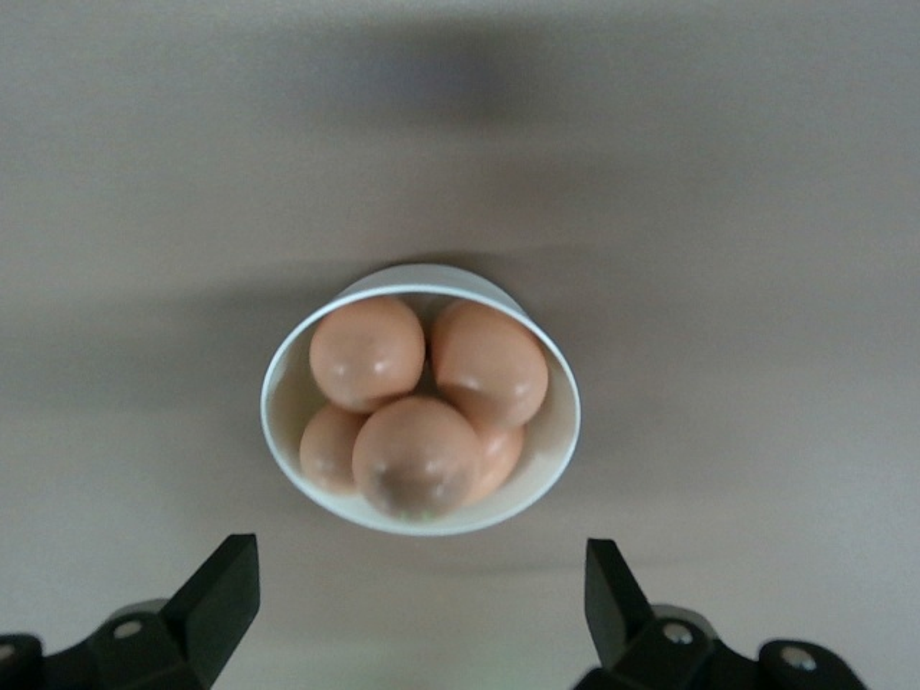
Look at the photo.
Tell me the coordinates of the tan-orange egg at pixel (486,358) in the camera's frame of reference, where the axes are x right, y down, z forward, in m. (0.008, 0.004, 0.198)
